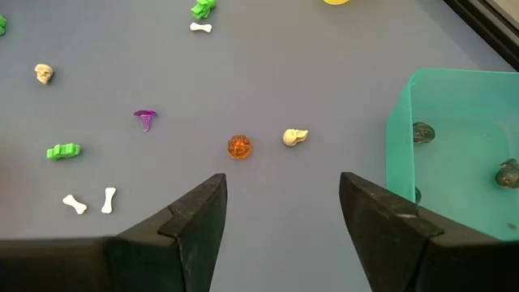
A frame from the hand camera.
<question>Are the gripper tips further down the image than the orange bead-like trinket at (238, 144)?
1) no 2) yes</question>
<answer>2</answer>
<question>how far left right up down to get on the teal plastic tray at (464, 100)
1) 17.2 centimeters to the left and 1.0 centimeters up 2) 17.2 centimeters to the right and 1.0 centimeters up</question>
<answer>2</answer>
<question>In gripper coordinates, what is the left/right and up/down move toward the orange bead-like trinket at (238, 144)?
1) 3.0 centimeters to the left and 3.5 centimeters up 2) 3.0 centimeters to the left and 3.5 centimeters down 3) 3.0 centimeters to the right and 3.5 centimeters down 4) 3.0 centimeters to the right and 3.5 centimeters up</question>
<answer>2</answer>
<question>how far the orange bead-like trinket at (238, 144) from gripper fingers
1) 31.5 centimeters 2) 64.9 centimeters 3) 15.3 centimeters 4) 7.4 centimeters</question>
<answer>3</answer>
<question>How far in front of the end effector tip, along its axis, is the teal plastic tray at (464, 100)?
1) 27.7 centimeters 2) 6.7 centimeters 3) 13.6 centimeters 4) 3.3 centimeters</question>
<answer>3</answer>
